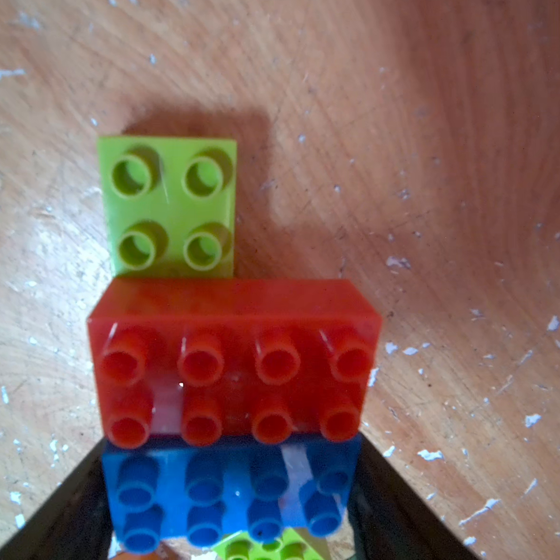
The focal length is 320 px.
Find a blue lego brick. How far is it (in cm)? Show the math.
Position in the image: (182, 478)
Edges: (108, 499), (352, 477)
Size in the image = sqrt((352 - 108)**2 + (499 - 477)**2) = 245 px
Actual size ~ 6.1 cm
Distance = focal length * actual size / size in the image = 320 * 6.1 / 245 = 8.0 cm
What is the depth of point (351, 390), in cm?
7.7
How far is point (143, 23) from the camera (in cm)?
8.0
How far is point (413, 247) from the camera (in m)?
0.106
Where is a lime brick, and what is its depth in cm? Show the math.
Position in the image: (169, 179)
Edges: (104, 205), (234, 209)
Size in the image = sqrt((234 - 104)**2 + (209 - 205)**2) = 130 px
Actual size ~ 3.1 cm
Distance = focal length * actual size / size in the image = 320 * 3.1 / 130 = 7.6 cm
